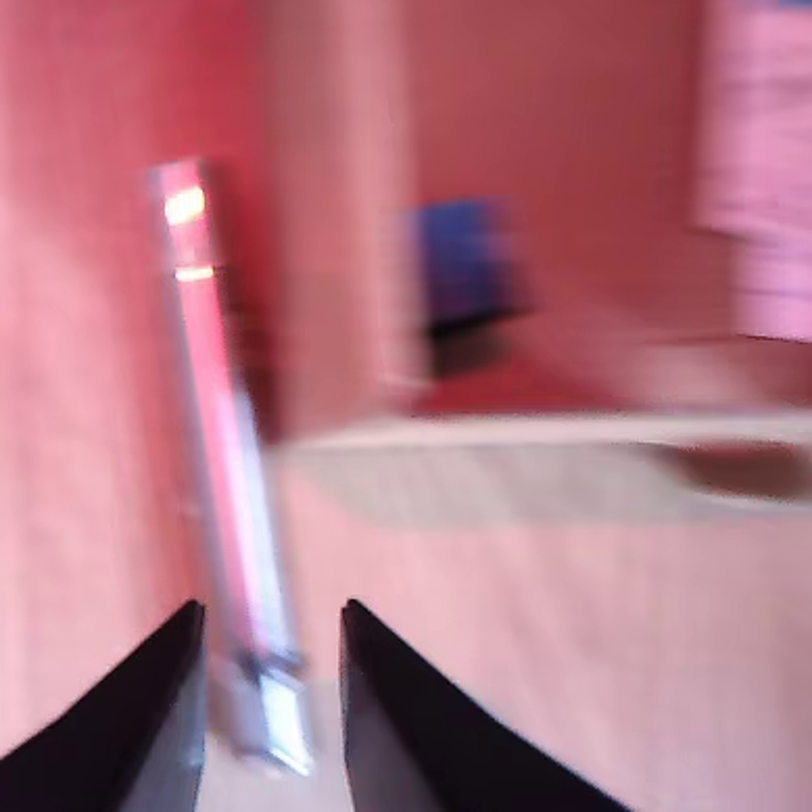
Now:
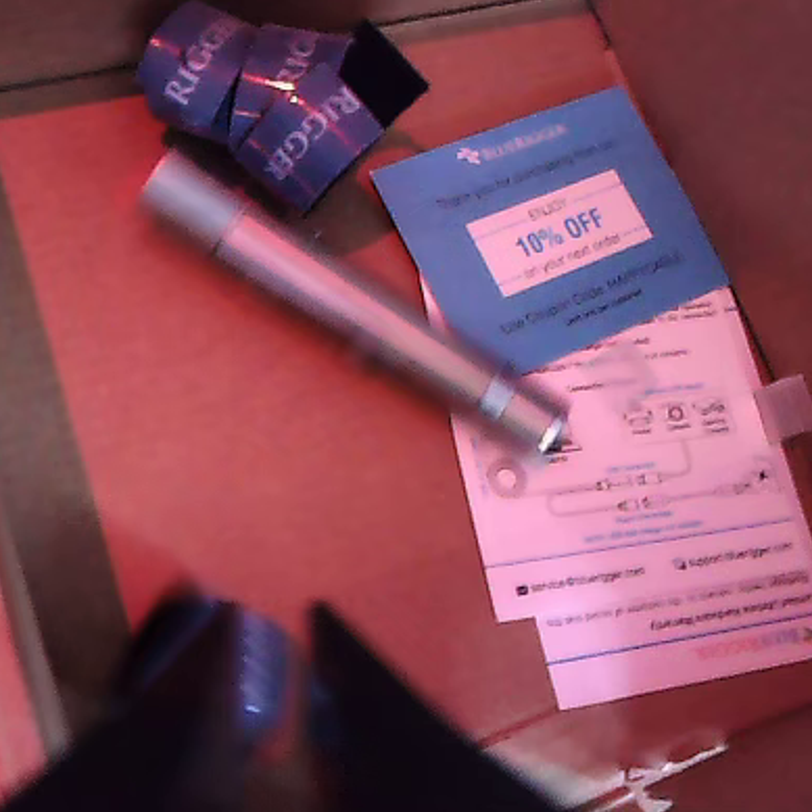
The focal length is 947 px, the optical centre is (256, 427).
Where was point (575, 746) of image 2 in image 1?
[777, 384]
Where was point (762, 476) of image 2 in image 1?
out of view
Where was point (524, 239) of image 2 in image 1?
out of view
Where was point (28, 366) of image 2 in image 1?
out of view
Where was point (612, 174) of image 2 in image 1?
out of view
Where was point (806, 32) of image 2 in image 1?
out of view
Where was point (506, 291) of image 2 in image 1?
out of view
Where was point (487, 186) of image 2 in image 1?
out of view
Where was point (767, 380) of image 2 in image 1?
out of view
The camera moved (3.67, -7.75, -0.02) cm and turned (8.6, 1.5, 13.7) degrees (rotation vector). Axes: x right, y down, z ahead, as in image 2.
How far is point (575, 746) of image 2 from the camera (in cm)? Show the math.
Match in image 1: (777, 384)
Lens distortion: small
Without the rotation = (777, 384) rotated by (-8.6, -1.5, -13.7) degrees = (735, 407)
Shift in y = 407 - 746 = -339 px
Pixels from centre = 407 - 427 = -20 px
Depth = (focal length * move down - pixels from centre * move ahead) / shift = (947 * (-7.75) - (-20) * (-0.02)) / (-339) = (-7339.25 - 0.4) / (-339) = -7339.65 / (-339) = 21.7 cm
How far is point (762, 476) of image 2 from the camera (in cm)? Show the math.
Match in image 1: out of view, so can't triangulate
Estimated depth: about 24.7 cm
